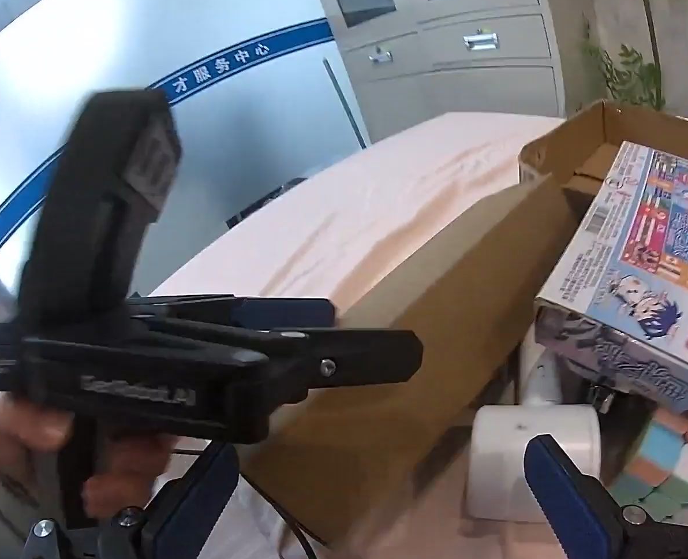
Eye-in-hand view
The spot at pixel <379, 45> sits 115.6 cm from the camera.
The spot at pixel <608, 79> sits 76.2 cm from the camera.
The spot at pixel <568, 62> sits 76.6 cm from the camera.
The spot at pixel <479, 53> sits 86.4 cm from the camera.
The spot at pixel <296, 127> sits 198.6 cm from the camera.
